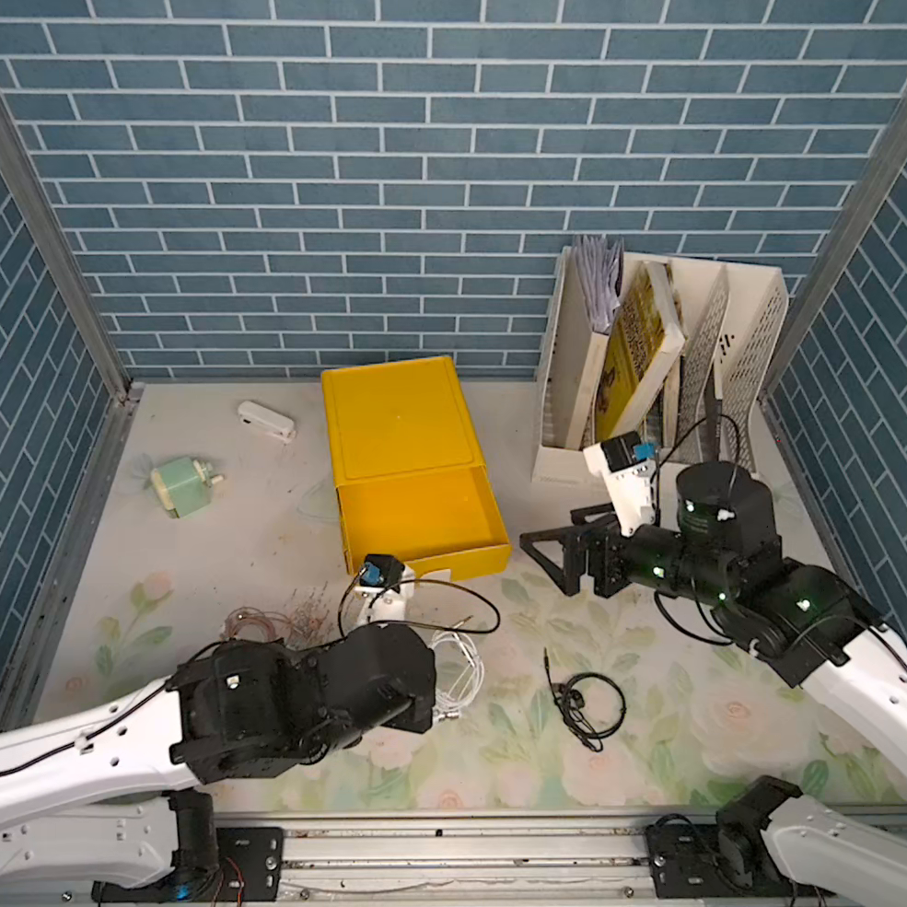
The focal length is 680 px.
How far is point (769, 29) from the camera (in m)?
0.826
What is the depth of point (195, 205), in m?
1.003
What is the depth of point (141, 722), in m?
0.442
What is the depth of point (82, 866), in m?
0.557
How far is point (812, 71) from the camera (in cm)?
86.3
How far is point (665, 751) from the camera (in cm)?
83.6
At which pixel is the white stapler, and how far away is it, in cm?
(252, 414), 115.1 cm
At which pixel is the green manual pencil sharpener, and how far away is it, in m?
(184, 483), 0.997 m
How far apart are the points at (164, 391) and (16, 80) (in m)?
0.529
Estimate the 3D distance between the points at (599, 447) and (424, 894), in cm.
52.9
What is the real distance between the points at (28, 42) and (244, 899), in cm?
102.9
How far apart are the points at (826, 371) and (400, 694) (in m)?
0.968
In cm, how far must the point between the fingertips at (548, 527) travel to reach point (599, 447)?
12.2
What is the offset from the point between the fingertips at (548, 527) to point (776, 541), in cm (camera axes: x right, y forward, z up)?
15.1, -17.4, 1.0
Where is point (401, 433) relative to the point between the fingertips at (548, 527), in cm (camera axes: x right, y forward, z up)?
-16.0, 15.4, 10.2
